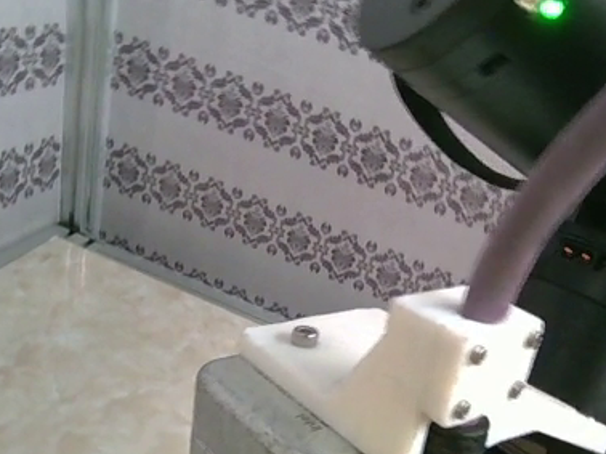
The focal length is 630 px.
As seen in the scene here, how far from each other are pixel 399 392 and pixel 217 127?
0.705 metres

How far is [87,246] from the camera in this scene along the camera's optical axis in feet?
2.759

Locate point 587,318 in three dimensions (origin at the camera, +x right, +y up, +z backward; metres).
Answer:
(0.071, -0.023, -0.150)

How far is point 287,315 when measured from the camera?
0.833m

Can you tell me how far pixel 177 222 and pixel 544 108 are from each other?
29.34 inches

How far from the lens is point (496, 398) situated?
9.4cm

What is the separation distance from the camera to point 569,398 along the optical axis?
14.6 centimetres

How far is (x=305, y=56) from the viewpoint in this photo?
70.3 centimetres

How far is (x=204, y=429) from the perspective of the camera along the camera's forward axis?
4.89 inches

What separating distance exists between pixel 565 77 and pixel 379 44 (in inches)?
1.57

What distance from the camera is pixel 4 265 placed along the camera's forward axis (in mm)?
740

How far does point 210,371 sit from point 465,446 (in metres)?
0.055

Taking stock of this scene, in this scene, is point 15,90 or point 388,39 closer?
point 388,39

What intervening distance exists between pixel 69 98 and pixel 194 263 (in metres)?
0.250

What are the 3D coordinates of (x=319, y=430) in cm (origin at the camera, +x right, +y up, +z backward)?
(0.3, -3.5, -10.7)

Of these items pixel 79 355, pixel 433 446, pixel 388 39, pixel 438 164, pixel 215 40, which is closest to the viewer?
pixel 433 446

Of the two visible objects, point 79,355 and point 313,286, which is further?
point 313,286

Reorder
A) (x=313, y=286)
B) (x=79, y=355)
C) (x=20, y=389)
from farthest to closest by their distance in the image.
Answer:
1. (x=313, y=286)
2. (x=79, y=355)
3. (x=20, y=389)

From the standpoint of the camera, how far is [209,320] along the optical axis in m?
0.726

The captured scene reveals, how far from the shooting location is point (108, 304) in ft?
2.331

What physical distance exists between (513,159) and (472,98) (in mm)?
24

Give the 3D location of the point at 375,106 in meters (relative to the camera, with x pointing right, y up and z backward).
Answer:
(0.080, 0.129, -0.692)

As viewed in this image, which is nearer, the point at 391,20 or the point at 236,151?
the point at 391,20
